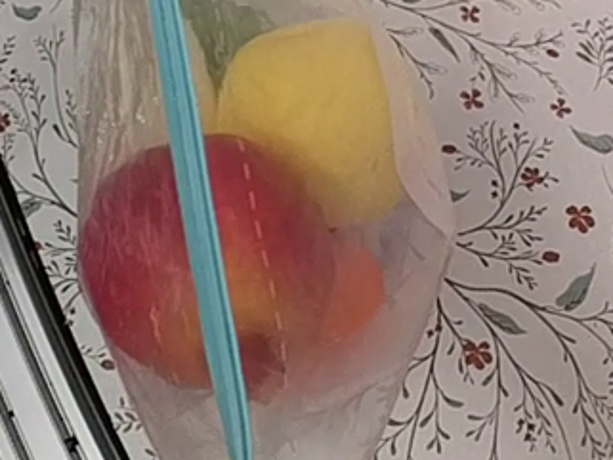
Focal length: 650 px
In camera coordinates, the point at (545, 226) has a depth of 34.2 cm.
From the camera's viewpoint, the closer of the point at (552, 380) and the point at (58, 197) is the point at (552, 380).
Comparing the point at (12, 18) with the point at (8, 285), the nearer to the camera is the point at (8, 285).
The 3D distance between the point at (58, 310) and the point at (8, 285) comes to 3.6 cm.
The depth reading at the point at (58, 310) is 36.2 cm.
